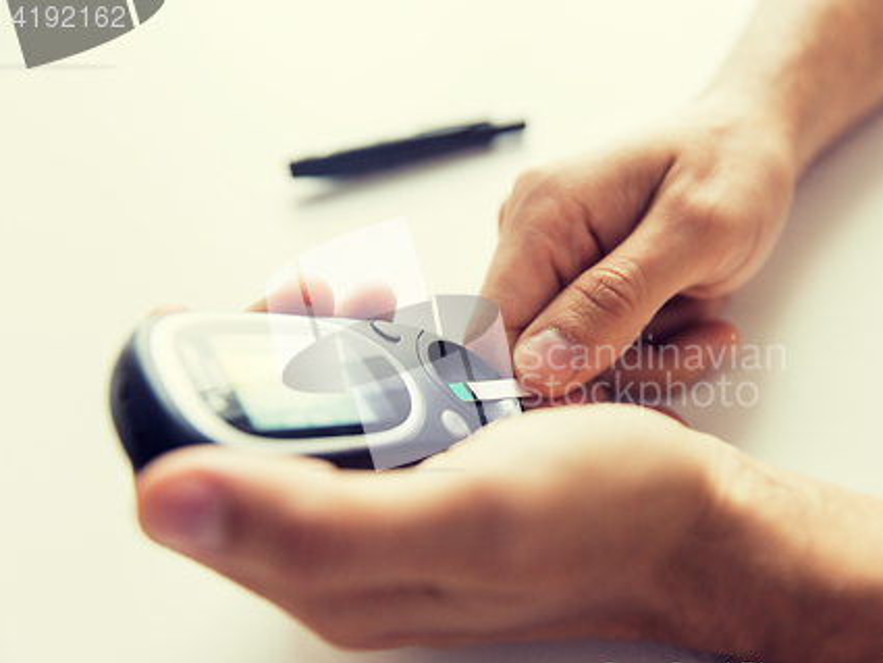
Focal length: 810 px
Q: The black lancet pen or the glucometer screen bigger?
A: black lancet pen
Q: Give me the depth of the black lancet pen. Use cm. Digits only.
A: 32.7
Q: Determine the length of the glucometer. Use cm. Digits only.
A: 9.1
Q: How far is the glucometer from where the picture was taken, in cm? Digits only.
A: 18.1
